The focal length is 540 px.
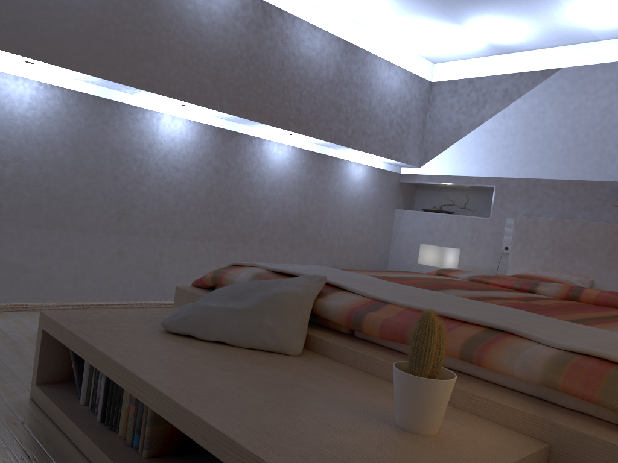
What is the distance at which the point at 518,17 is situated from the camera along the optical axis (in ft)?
12.7

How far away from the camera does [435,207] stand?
17.0 feet

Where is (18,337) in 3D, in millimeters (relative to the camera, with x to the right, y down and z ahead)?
(-1381, 506, 2544)

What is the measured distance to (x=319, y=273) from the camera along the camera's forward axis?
2.34 m

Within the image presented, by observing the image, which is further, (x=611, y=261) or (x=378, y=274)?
(x=611, y=261)

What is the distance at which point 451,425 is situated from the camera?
4.14 ft

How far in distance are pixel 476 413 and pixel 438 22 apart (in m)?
3.53

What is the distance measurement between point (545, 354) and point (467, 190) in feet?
12.9

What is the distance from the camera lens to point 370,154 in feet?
15.3

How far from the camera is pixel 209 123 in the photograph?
12.4 ft

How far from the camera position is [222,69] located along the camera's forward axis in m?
3.55

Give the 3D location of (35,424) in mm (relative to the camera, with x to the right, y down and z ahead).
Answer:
(-848, 599, 1658)

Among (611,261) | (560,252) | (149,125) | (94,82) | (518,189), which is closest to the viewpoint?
(94,82)

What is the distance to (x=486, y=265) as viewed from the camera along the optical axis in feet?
15.1

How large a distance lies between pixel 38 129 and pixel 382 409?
8.61ft

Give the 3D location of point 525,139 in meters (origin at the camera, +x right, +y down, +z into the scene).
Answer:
(1.80, -0.77, 4.45)

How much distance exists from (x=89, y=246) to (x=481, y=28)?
3.28 meters

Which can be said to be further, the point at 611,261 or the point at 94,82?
the point at 611,261

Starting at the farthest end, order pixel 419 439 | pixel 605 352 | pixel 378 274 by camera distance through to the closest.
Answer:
pixel 378 274 → pixel 605 352 → pixel 419 439

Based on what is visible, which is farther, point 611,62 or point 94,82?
point 611,62

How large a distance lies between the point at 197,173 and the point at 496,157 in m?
2.56

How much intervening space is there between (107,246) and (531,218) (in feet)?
10.4

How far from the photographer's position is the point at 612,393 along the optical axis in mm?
1227
